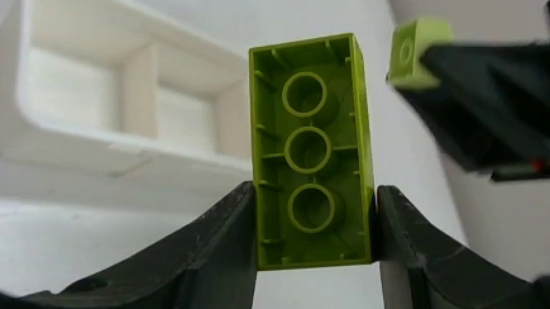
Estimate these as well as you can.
width of the green brick near [311, 155] in scene (mm): 33
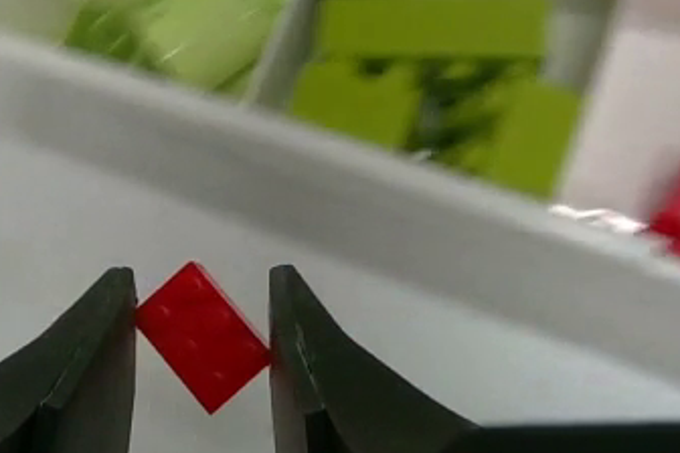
width of the tiny red brick near [191, 322] in scene (mm): 16
